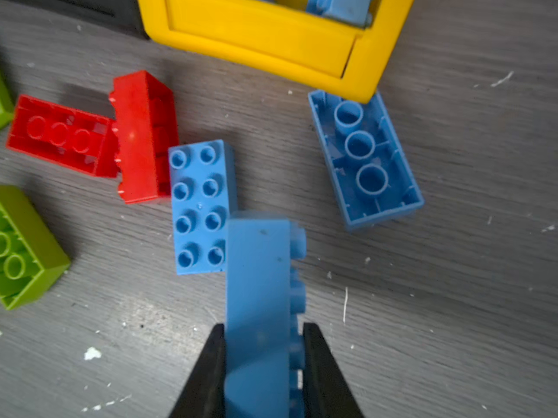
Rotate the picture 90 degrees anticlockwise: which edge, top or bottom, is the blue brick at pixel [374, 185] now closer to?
Top.
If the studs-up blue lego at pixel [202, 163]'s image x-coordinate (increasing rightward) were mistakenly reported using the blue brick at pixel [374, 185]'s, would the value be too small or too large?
Too large.
